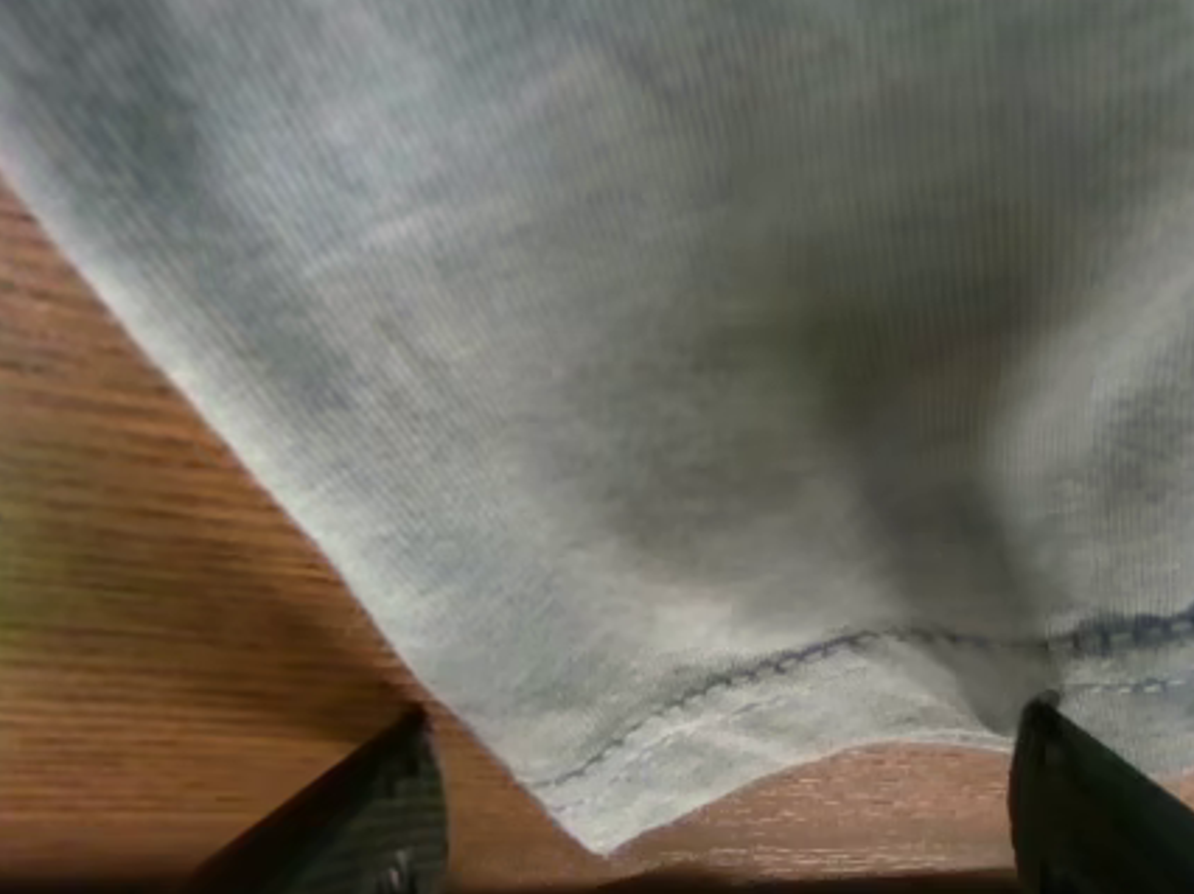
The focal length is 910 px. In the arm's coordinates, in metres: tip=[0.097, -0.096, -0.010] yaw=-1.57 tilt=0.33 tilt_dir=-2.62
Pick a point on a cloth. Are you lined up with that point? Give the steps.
Cloth: at (853, 326)
Spot straight below the gripper: (714, 713)
Gap right in the image ≈ 0.011 m
Gap up in the image ≈ 0.051 m
Image right, in the arm's axes = (cos(yaw), sin(yaw)) = (cos(-1.57), sin(-1.57)) = (0.001, -1.000)
Image up, in the arm's axes = (-sin(yaw), cos(yaw)) = (1.000, 0.001)
Move = gap right × image right + gap up × image up = 0.011 × (0.001, -1.000) + 0.051 × (1.000, 0.001) = (0.051, -0.011) m
New position = tip + move = (0.097, -0.096) + (0.051, -0.011) = (0.148, -0.107) m
Length of the move = √(0.051² + (-0.011)²) = 0.052 m
Lined up (within 0.02 m)? 0.052 ≥ 0.02, so no
